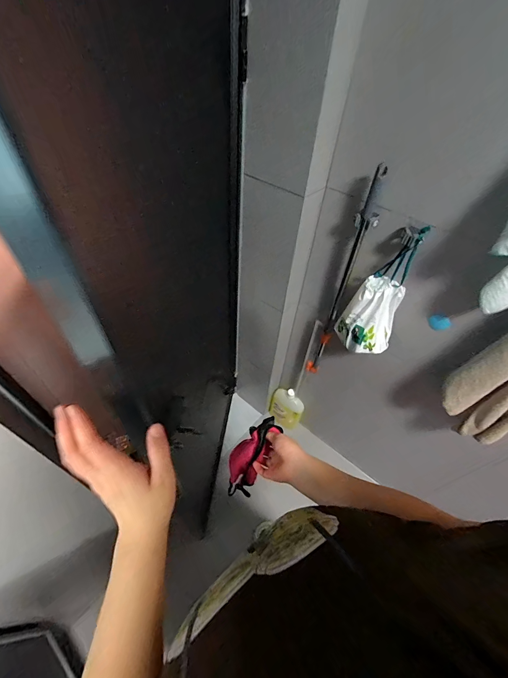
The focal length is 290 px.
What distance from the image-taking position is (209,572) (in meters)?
1.267

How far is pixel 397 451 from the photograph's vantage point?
1283 mm

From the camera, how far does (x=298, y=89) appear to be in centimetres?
63.3

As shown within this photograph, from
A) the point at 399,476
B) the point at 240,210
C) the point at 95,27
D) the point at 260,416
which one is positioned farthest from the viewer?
the point at 260,416

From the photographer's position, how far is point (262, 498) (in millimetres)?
1220

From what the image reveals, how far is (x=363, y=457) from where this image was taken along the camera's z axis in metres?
1.422

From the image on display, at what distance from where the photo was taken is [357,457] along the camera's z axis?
4.753 ft

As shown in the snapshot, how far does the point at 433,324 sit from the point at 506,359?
0.637 ft

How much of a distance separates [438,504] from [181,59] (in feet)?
5.848

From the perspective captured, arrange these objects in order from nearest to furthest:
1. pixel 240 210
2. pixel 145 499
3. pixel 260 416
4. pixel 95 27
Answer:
pixel 145 499 → pixel 95 27 → pixel 240 210 → pixel 260 416

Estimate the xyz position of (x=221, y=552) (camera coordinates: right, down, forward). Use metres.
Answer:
(-0.147, 0.961, 1.310)

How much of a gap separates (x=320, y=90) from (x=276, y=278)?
1.639ft

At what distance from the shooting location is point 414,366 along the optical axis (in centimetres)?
101.8

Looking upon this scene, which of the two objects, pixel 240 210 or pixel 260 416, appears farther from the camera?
pixel 260 416

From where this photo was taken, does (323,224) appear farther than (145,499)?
Yes

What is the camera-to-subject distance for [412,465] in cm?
127.4

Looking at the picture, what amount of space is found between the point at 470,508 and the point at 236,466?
1.137 meters

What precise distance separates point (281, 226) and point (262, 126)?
0.245 metres

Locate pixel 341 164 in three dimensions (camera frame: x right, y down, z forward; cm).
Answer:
(21.8, -43.6, 72.8)

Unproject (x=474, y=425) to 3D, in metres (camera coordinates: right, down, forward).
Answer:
(0.570, 0.223, 0.754)

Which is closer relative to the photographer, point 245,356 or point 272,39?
point 272,39

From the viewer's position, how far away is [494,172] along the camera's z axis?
23.51 inches

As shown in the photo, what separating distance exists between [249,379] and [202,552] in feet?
2.623
